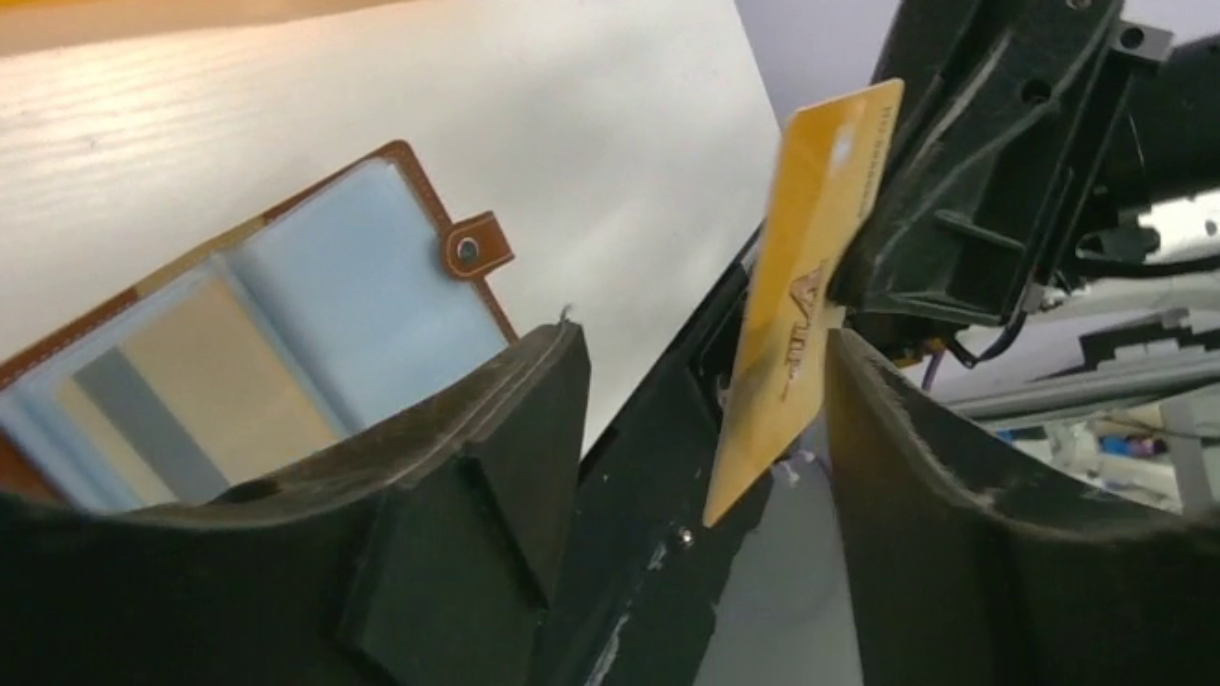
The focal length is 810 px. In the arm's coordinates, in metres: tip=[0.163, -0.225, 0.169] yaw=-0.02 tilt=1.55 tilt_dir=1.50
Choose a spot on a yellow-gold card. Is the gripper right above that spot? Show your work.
Yellow-gold card: pixel (838, 130)
Going straight down, the gripper lands at: (183, 470)
Error right in the image ≈ -0.008 m, after correcting for the viewing angle (in raw pixels, the point is right of the landing spot)
Error up in the image ≈ 0.032 m
Image right, in the arm's axes = (cos(yaw), sin(yaw)) = (cos(-0.02), sin(-0.02)) = (1.000, -0.020)
Image up, in the arm's axes = (-sin(yaw), cos(yaw)) = (0.020, 1.000)
Move = error right × image right + error up × image up = -0.008 × (1.000, -0.020) + 0.032 × (0.020, 1.000) = (-0.007, 0.032) m
New position = tip + move = (0.163, -0.225) + (-0.007, 0.032) = (0.156, -0.193) m
Distance to move = √((-0.007)² + 0.032²) = 0.033 m
Lined up (within 0.02 m)? 0.033 ≥ 0.02, so no
